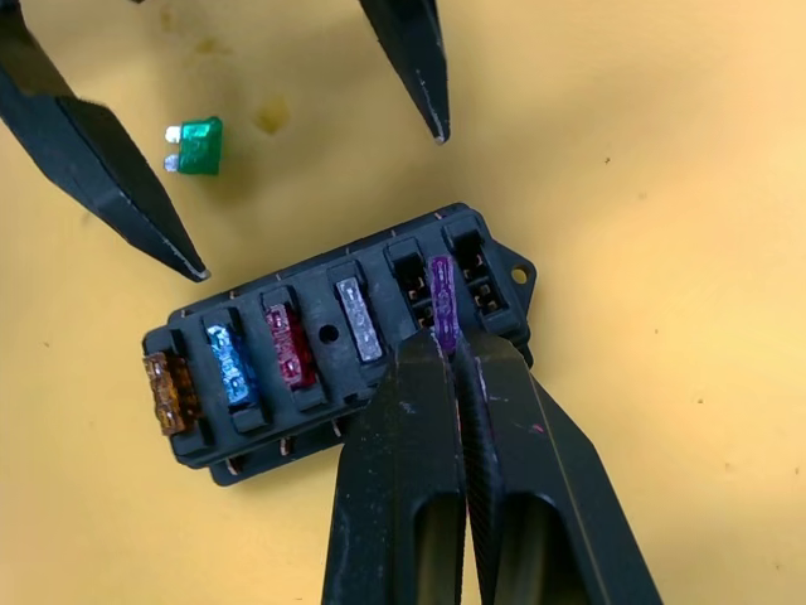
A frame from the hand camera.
1. If the purple fuse @ <443, 286> were nudged slightly to the left in the image, would the gap between it and the green fuse @ <197, 138> in the photo shrink?
A: yes B: no
A
2. If the green fuse @ <197, 138> tows the purple fuse @ <443, 286> behind it, which way is the pair heading in the image, right or left?
A: left B: right
A
